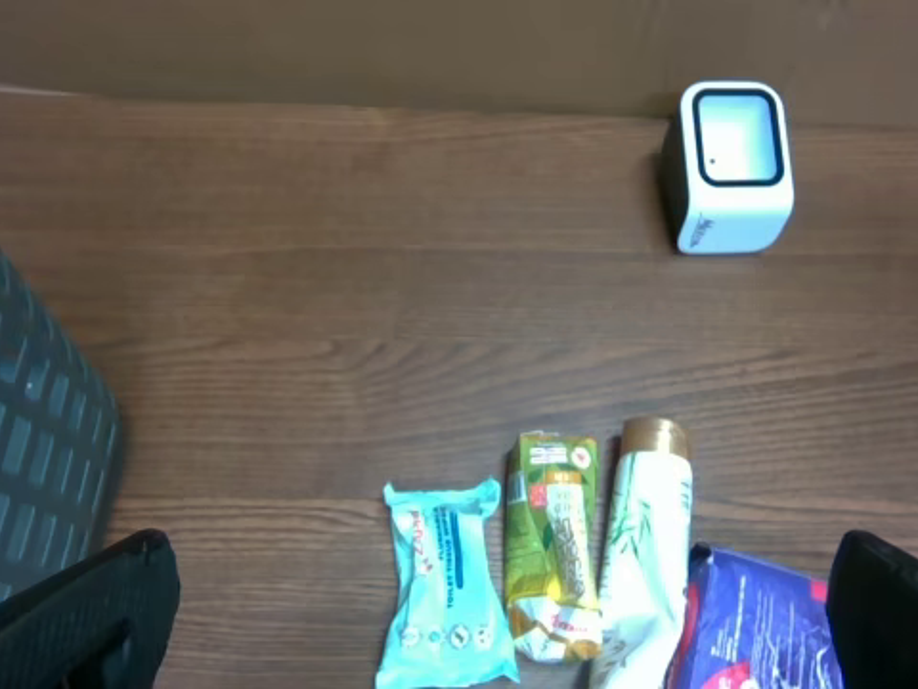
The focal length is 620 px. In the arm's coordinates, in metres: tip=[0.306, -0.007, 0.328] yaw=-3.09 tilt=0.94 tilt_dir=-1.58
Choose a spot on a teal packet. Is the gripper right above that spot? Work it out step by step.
Teal packet: at (448, 649)
Spot straight below the gripper: (447, 643)
Offset right in the picture ≈ 0.001 m
Offset up in the picture ≈ -0.003 m
Picture right, in the arm's axes = (cos(yaw), sin(yaw)) = (cos(-3.09), sin(-3.09)) = (-0.999, -0.052)
Picture up, in the arm's axes = (-sin(yaw), cos(yaw)) = (0.052, -0.999)
Move = offset right * picture right + offset up * picture up = 0.001 * (-0.999, -0.052) + (-0.003) * (0.052, -0.999) = (-0.001, 0.003) m
Goal = tip + move = (0.306, -0.007) + (-0.001, 0.003) = (0.305, -0.004) m
Distance to move = sqrt((-0.001)^2 + 0.003^2) = 0.003 m
Lined up (within 0.02 m)? 0.003 < 0.02, so yes
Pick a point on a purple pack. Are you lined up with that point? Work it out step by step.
Purple pack: at (754, 638)
Spot straight below the gripper: (447, 643)
Offset right in the picture ≈ 0.174 m
Offset up in the picture ≈ 0.002 m
Picture right, in the arm's axes = (cos(yaw), sin(yaw)) = (cos(-3.09), sin(-3.09)) = (-0.999, -0.052)
Picture up, in the arm's axes = (-sin(yaw), cos(yaw)) = (0.052, -0.999)
Move = offset right * picture right + offset up * picture up = 0.174 * (-0.999, -0.052) + 0.002 * (0.052, -0.999) = (-0.174, -0.011) m
Goal = tip + move = (0.306, -0.007) + (-0.174, -0.011) = (0.132, -0.018) m
Distance to move = sqrt((-0.174)^2 + (-0.011)^2) = 0.174 m
Lined up (within 0.02 m)? 0.174 >= 0.02, so no
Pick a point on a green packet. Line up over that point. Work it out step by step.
Green packet: at (555, 460)
Spot straight below the gripper: (447, 643)
Offset right in the picture ≈ 0.065 m
Offset up in the picture ≈ 0.107 m
Picture right, in the arm's axes = (cos(yaw), sin(yaw)) = (cos(-3.09), sin(-3.09)) = (-0.999, -0.052)
Picture up, in the arm's axes = (-sin(yaw), cos(yaw)) = (0.052, -0.999)
Move = offset right * picture right + offset up * picture up = 0.065 * (-0.999, -0.052) + 0.107 * (0.052, -0.999) = (-0.059, -0.110) m
Goal = tip + move = (0.306, -0.007) + (-0.059, -0.110) = (0.247, -0.117) m
Distance to move = sqrt((-0.059)^2 + (-0.110)^2) = 0.125 m
Already lined up (within 0.02 m)? 0.125 >= 0.02, so no
